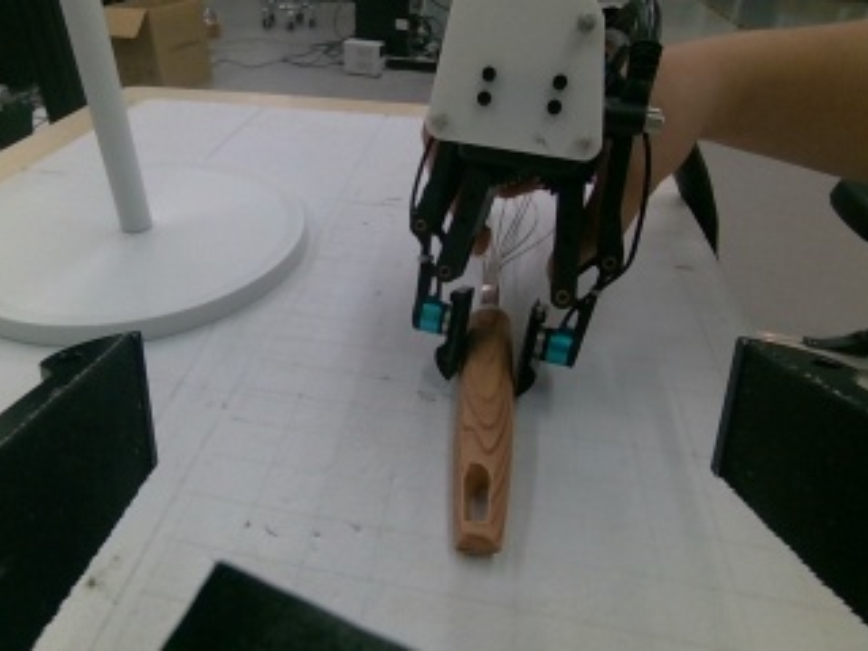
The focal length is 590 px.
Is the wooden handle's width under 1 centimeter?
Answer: nope
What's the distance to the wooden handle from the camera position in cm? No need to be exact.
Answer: ~23 centimeters
